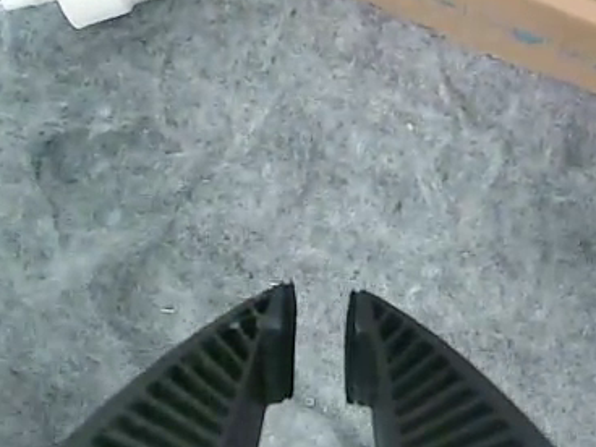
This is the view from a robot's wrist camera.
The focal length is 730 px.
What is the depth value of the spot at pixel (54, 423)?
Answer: about 22.4 cm
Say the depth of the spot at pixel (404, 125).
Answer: about 21.7 cm
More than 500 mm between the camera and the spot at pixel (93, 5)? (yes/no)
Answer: no
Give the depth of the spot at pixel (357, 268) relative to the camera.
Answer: about 21.5 cm
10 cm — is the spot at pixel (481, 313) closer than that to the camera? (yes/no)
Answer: no
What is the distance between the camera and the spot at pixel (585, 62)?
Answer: about 18.5 cm
